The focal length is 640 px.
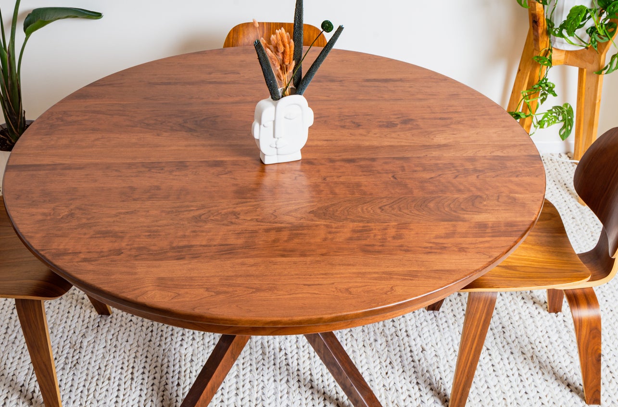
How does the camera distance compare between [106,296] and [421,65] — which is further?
[421,65]

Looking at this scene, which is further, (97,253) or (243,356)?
(243,356)

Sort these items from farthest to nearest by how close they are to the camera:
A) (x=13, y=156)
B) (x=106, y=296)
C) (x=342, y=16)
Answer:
1. (x=342, y=16)
2. (x=13, y=156)
3. (x=106, y=296)

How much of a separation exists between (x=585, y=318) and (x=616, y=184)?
372 millimetres

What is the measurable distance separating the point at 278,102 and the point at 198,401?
869 millimetres

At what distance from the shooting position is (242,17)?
2.66 meters

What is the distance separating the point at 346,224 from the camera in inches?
54.8

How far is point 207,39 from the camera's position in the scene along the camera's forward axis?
2711mm

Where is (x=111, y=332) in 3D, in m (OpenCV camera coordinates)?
(-0.65, 0.43, 2.12)

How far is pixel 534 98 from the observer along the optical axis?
2.78 meters

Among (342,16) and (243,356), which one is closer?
(243,356)

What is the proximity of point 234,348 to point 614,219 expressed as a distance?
1062 millimetres

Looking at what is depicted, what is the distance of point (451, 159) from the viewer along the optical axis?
5.33ft

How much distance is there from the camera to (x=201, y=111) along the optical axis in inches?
70.9

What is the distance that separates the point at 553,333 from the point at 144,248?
1.48 m

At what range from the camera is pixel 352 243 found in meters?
1.34

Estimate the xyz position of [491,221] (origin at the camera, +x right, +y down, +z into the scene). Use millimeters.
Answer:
(394, 38, 1417)

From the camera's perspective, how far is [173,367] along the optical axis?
200cm

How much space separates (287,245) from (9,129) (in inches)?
68.1

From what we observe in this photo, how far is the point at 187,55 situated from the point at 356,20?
87cm

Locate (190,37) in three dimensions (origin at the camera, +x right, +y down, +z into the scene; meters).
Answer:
(-0.51, -0.71, 2.69)

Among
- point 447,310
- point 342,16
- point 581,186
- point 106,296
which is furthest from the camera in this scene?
point 342,16

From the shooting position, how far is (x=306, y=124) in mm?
1560
